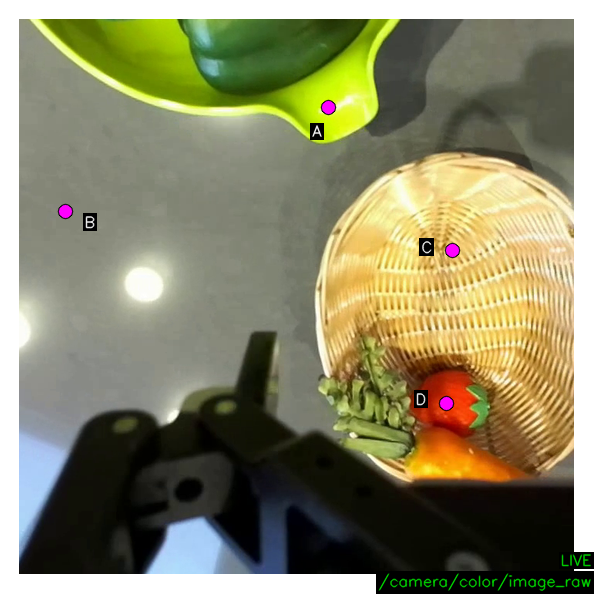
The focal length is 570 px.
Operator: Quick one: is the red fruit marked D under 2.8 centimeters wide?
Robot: Nope.
